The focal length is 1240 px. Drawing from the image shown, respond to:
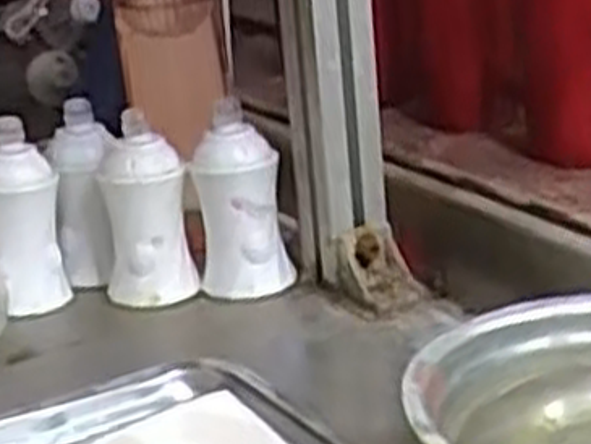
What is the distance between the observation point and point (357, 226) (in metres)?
0.771

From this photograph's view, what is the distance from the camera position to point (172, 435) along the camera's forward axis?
59.8 cm

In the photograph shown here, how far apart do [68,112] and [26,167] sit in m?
0.086

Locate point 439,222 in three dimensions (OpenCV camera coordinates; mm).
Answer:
(91, 1, 794)

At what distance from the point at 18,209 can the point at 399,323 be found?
0.249 meters

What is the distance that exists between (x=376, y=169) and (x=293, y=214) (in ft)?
0.197

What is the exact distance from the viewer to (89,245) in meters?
0.800

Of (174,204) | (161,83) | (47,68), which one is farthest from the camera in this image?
(47,68)

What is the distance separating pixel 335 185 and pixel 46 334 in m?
0.199

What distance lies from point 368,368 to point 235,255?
119 mm

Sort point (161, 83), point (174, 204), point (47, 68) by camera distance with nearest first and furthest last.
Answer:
point (174, 204) → point (161, 83) → point (47, 68)

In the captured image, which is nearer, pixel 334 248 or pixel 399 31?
pixel 334 248

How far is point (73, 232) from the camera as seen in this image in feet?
2.627

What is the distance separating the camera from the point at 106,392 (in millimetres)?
620

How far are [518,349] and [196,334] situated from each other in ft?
0.783

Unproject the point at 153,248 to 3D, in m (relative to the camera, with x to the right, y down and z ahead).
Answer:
(-0.089, 0.017, 0.770)

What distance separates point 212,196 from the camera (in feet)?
2.536

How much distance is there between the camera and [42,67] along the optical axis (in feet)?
4.413

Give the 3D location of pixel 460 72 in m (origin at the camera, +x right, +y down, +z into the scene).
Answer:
(0.137, -0.124, 1.044)

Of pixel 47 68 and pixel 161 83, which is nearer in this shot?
pixel 161 83

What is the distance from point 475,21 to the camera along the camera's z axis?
100.0cm

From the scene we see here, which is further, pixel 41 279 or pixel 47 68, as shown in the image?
pixel 47 68

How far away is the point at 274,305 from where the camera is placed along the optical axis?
77.5cm
